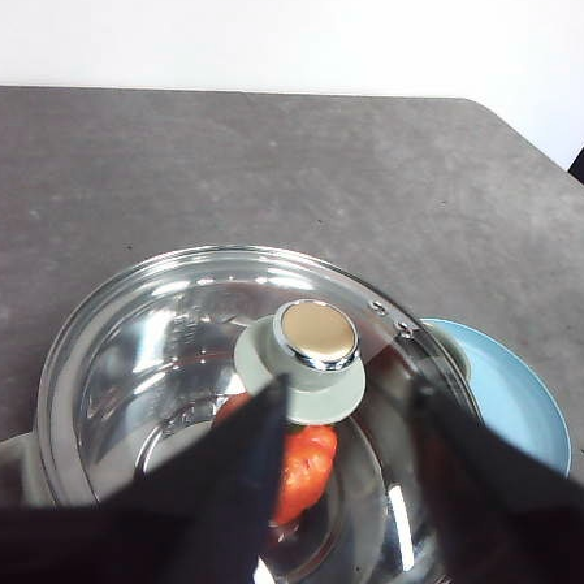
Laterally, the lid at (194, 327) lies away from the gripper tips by 10.2 centimeters left.
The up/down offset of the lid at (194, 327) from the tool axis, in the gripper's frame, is 9.7 centimeters down.
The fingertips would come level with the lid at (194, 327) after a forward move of 23.6 centimeters.
